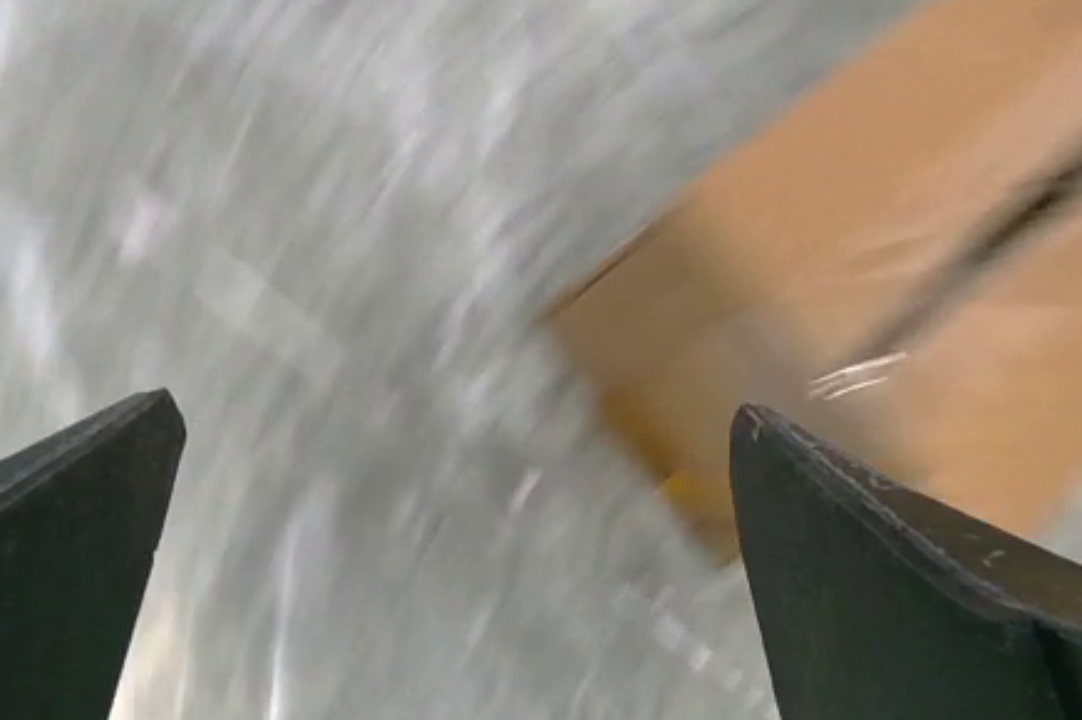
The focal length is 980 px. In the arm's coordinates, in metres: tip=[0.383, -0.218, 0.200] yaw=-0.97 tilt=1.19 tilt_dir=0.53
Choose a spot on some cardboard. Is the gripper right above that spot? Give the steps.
Cardboard: pixel (991, 237)
Where the gripper would land: (368, 523)
Offset right in the image ≈ 0.140 m
Offset up in the image ≈ 0.061 m
Image right, in the arm's axes = (cos(yaw), sin(yaw)) = (cos(-0.97), sin(-0.97)) = (0.565, -0.825)
Image up, in the arm's axes = (-sin(yaw), cos(yaw)) = (0.825, 0.565)
Move = offset right × image right + offset up × image up = 0.140 × (0.565, -0.825) + 0.061 × (0.825, 0.565) = (0.129, -0.081) m
New position = tip + move = (0.383, -0.218) + (0.129, -0.081) = (0.512, -0.299) m
Length of the move = √(0.129² + (-0.081)²) = 0.152 m
Lined up (within 0.02 m)? 0.152 ≥ 0.02, so no
